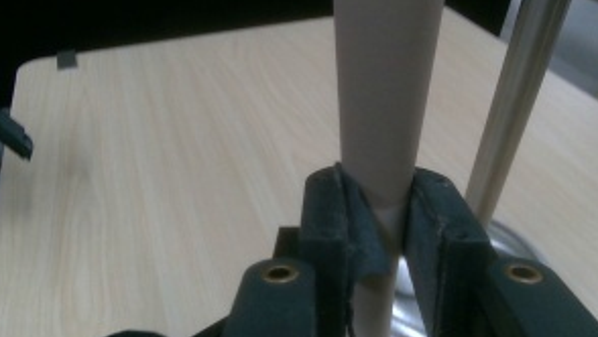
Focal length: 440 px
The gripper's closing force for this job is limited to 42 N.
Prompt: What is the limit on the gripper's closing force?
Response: The closing force is limited to 42 N.

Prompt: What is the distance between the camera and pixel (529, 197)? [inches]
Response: Somewhere near 13.9 inches.

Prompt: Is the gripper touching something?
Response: Yes, its fingers are closed around an upright object.

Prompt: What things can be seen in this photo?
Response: A dark gripper, a pale upright rod-like object, a thinner metallic-looking pole, a shiny round base and a light wood-look table are in view.

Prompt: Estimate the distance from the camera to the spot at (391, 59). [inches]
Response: About 2.9 inches from the camera.

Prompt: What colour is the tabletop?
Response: Light beige, like pale wood.

